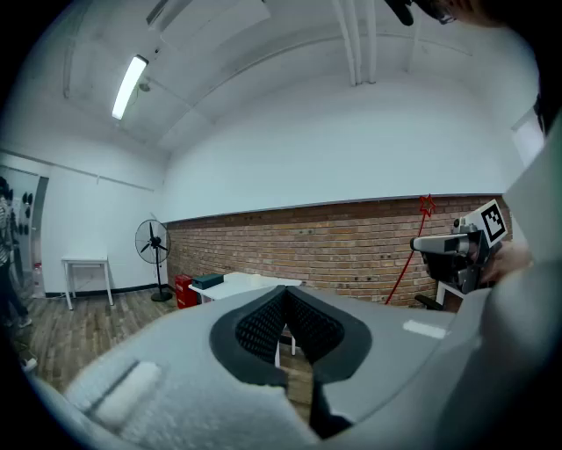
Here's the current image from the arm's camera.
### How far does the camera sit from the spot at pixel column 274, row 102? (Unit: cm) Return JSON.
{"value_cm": 133.0}

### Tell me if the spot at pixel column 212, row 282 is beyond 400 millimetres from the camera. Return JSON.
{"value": true}

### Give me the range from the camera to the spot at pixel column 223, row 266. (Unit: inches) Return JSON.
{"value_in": 61.4}

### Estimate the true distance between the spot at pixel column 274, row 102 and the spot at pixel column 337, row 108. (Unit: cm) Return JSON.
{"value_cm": 82.6}

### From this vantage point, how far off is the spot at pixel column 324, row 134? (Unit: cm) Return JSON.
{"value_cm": 104.4}

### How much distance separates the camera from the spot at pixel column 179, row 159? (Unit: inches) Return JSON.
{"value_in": 86.1}

